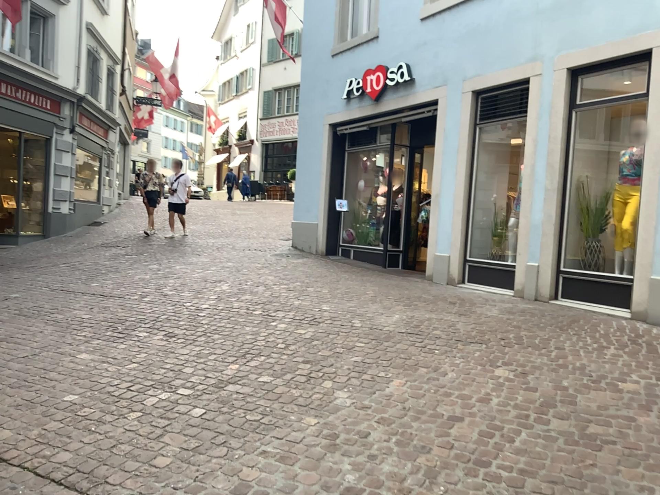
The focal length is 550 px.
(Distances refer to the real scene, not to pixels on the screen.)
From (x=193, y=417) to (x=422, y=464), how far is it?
4.46ft

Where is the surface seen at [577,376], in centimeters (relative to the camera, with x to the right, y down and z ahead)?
(170, 87, 371)

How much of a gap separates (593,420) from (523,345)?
4.46 feet

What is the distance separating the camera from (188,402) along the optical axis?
11.3ft

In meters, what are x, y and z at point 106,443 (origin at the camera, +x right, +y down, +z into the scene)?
(-1.16, 1.03, 2.91)

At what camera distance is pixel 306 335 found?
477cm

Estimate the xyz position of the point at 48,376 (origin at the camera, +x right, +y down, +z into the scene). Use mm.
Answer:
(-1954, 912, 3908)

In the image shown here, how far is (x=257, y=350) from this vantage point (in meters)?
4.38

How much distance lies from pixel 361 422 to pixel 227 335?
2.03 m

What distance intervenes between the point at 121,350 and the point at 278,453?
2.23 meters

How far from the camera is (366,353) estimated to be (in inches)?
169

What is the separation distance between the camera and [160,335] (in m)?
4.86

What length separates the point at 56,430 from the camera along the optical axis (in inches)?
121

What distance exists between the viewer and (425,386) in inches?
141

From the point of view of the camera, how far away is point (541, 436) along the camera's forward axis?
290 cm

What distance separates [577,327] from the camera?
4.92 meters
